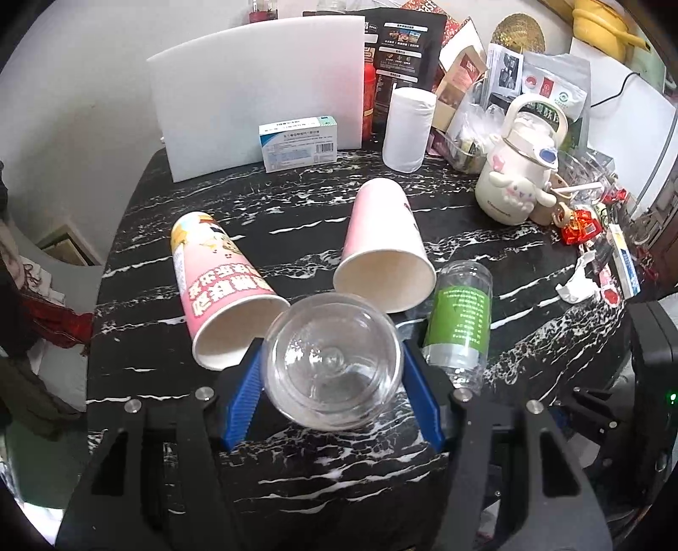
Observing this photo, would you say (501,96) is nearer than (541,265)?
No

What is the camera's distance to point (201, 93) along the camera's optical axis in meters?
0.30

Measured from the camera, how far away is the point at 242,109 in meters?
0.34

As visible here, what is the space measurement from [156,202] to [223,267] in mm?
309

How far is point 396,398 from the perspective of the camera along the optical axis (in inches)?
8.22

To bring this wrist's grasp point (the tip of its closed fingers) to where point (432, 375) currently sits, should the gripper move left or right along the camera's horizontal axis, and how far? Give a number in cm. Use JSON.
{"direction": "right", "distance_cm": 3.7}

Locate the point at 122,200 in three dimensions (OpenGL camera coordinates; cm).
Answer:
(-63.9, 21.2, -56.7)

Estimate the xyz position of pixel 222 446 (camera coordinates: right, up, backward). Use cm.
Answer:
(-3.5, -5.4, -6.2)

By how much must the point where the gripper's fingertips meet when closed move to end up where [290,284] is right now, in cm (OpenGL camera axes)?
(-4.8, 2.1, -14.6)

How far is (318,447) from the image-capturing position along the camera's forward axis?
0.602 feet

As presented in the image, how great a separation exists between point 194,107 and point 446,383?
471 millimetres

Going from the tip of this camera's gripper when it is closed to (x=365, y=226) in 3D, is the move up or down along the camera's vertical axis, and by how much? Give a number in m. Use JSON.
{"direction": "up", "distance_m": 0.074}

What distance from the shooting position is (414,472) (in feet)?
0.55

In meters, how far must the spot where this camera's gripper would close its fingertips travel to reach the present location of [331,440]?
0.12

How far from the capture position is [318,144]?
37.9 cm

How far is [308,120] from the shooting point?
1.189 ft

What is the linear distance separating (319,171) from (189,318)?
309mm

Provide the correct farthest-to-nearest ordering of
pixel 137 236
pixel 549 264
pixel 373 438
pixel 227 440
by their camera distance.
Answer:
pixel 137 236 → pixel 549 264 → pixel 373 438 → pixel 227 440

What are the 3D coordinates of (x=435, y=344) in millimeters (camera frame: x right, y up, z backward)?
(80, -58, -190)

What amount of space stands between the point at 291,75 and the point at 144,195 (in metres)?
0.34

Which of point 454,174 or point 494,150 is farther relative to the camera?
point 454,174

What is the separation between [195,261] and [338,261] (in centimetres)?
15.6

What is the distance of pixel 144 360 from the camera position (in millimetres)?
218

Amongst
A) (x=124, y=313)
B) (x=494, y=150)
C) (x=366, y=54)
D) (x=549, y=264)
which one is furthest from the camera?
(x=366, y=54)

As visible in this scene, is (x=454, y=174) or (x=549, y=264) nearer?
(x=549, y=264)

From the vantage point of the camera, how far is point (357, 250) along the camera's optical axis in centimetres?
20.2

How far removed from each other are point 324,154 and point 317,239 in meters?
0.17
